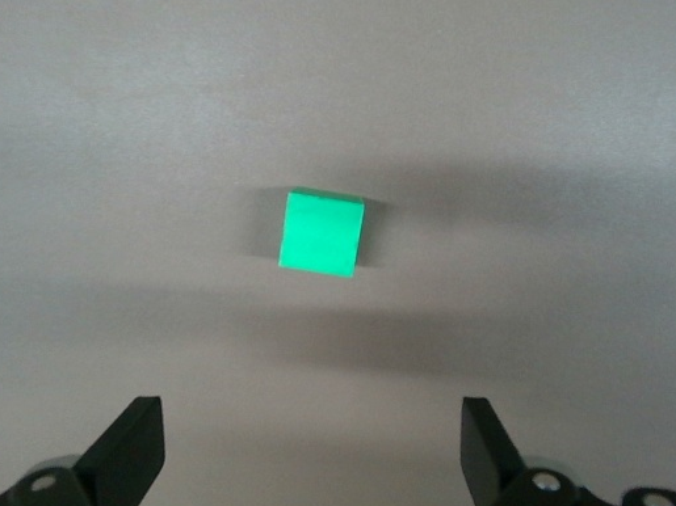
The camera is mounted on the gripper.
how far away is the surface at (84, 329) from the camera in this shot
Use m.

Maybe 0.282 m.

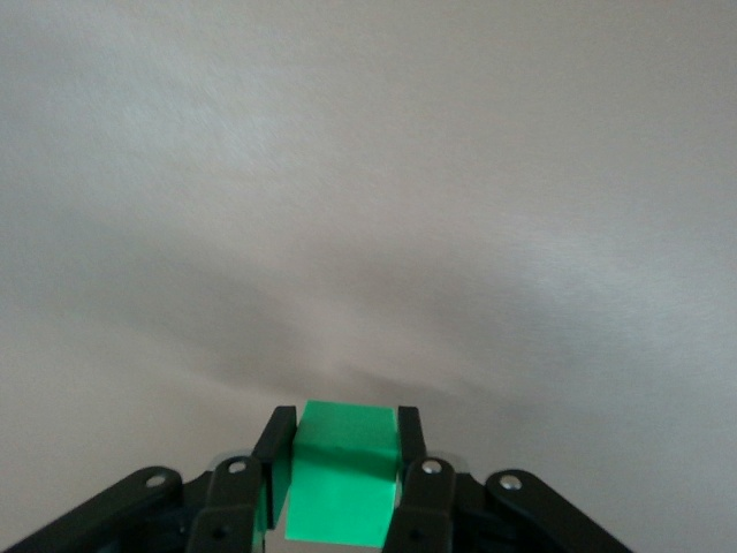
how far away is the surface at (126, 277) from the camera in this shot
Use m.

Maybe 0.227 m.

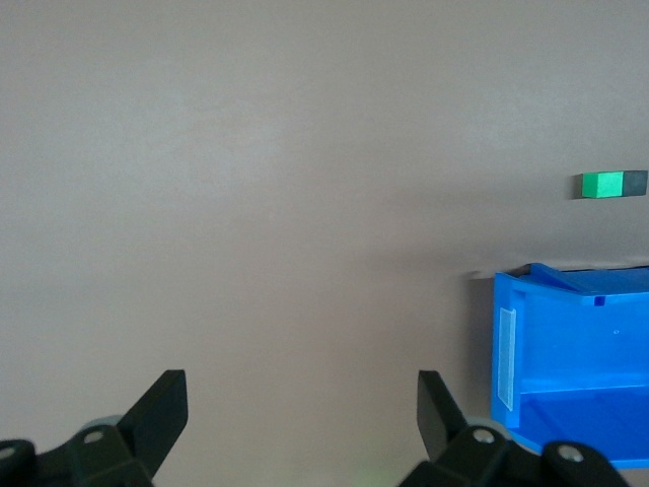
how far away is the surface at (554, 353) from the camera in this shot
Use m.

Maybe 0.629 m.

